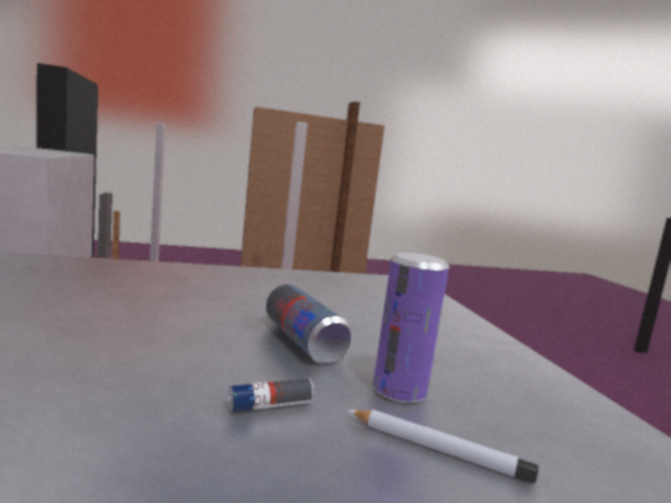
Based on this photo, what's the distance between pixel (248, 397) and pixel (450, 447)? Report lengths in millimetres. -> 163
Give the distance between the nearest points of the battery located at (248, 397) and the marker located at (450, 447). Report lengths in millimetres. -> 33
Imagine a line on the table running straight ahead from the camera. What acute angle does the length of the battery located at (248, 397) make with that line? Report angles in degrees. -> 64
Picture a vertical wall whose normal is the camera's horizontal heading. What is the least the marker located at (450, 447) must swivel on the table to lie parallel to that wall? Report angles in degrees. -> 24
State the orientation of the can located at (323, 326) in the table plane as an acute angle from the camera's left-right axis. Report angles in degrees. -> 61
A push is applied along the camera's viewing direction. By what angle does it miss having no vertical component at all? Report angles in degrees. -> 10
